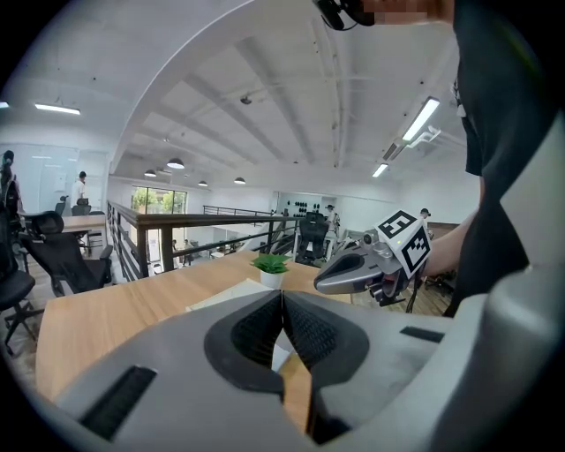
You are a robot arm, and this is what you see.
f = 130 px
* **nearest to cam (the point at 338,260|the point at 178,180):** the point at 338,260
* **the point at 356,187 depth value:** 15.9 ft
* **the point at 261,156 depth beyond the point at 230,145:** 3.3 ft
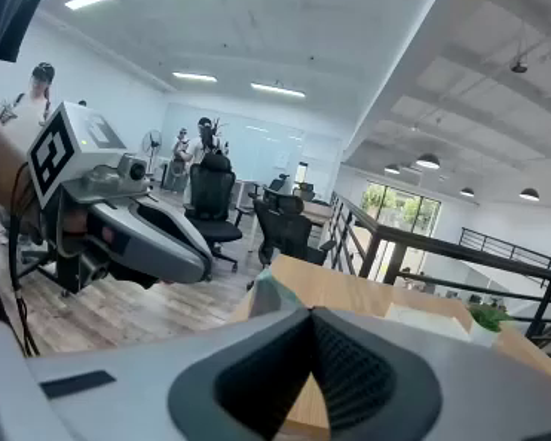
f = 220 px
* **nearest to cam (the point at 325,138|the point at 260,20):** the point at 260,20
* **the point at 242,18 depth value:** 10.3 ft
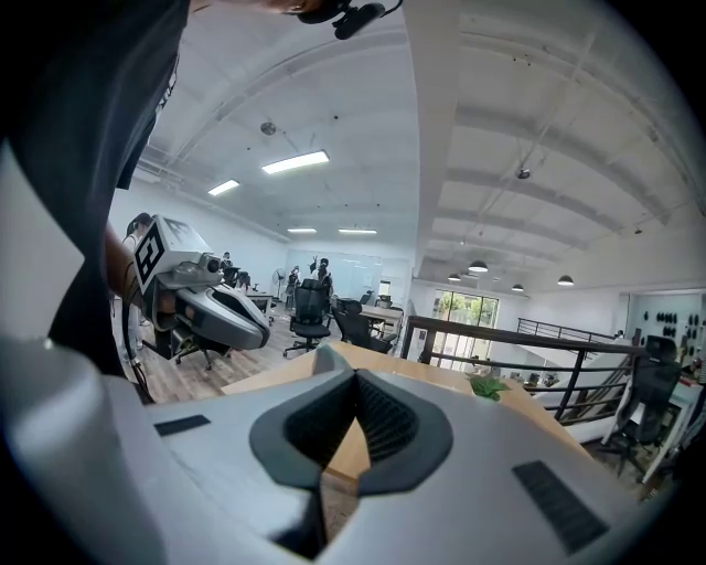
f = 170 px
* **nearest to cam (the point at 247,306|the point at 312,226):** the point at 247,306
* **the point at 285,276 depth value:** 20.5 ft
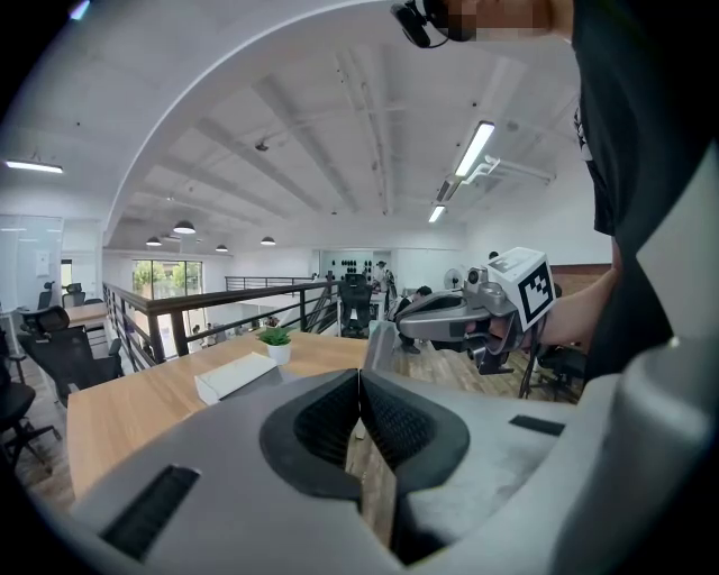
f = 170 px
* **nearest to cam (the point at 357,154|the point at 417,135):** the point at 417,135
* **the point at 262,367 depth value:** 1.7 ft
